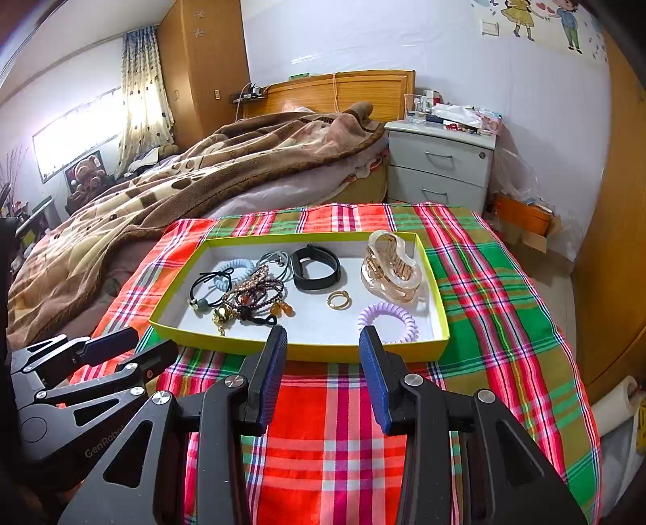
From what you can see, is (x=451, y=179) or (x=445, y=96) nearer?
(x=451, y=179)

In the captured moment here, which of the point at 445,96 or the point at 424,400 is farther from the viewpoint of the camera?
the point at 445,96

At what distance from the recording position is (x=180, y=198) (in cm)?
52.7

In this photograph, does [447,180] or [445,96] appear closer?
[447,180]

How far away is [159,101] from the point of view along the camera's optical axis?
5.343 feet

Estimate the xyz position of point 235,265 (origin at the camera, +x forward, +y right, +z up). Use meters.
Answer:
(0.308, -0.111, 0.007)

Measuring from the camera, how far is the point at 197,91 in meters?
1.391

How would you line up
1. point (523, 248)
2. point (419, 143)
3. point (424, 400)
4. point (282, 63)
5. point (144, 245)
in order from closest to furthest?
point (424, 400)
point (144, 245)
point (419, 143)
point (523, 248)
point (282, 63)

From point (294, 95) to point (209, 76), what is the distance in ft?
2.641

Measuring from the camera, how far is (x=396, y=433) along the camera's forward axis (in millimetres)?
65

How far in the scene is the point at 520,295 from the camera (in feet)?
0.721

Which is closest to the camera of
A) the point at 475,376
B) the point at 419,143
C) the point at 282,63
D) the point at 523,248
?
the point at 475,376

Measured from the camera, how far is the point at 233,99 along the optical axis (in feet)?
5.292

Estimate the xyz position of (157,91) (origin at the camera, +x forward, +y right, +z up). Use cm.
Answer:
(154.8, -161.2, 176.7)

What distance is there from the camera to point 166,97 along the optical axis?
1.648 metres

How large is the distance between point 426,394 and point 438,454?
25mm

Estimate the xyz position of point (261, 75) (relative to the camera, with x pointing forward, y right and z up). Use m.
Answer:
(1.540, -0.493, 1.613)

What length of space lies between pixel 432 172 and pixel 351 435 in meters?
0.865

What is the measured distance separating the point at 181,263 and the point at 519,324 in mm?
444

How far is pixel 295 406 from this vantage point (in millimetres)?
171

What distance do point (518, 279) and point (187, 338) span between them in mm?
377

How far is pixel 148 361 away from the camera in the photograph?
0.118 meters

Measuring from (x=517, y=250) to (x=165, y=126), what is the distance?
9.733 feet
